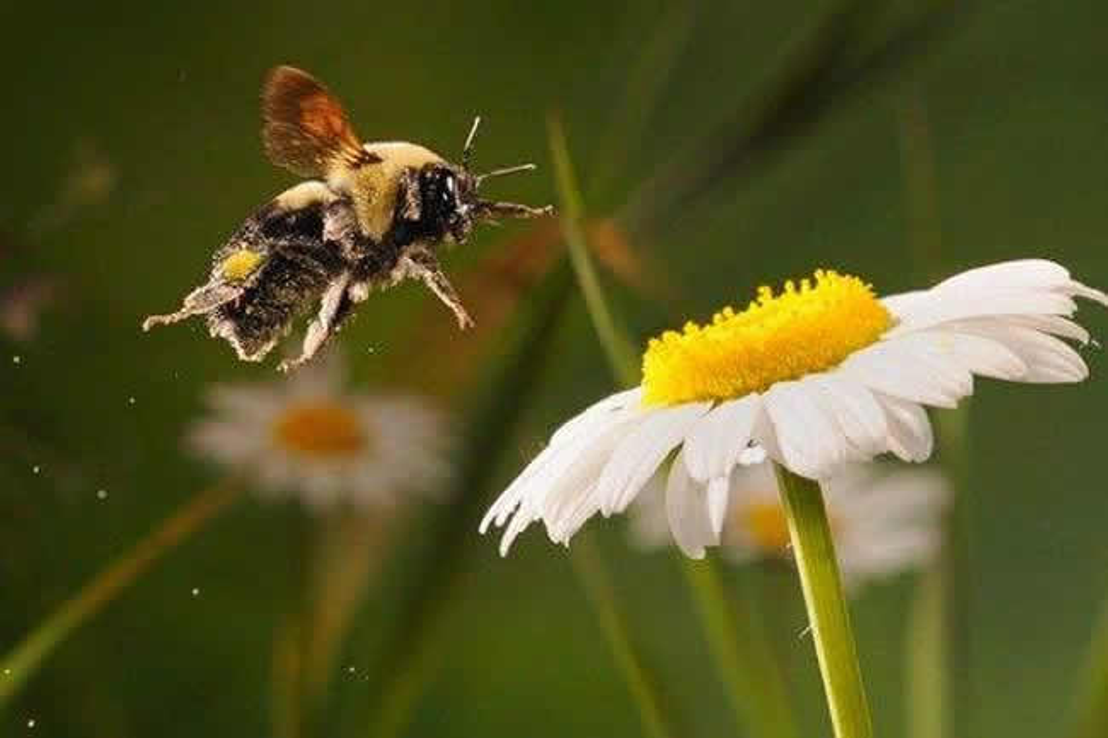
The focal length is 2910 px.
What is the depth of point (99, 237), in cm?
22.7
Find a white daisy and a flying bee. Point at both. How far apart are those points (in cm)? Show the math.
White daisy: at (798, 392), depth: about 15.2 cm
Flying bee: at (338, 224), depth: about 17.1 cm
Gap across the image: about 2.7 cm
Depth gap = 17.1 - 15.2 = 1.9 cm
Distance = sqrt(gap across the image^2 + depth gap^2) = sqrt(2.7^2 + 1.9^2) = 3.3 cm
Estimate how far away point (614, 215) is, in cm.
23.2
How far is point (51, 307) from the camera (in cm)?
22.7
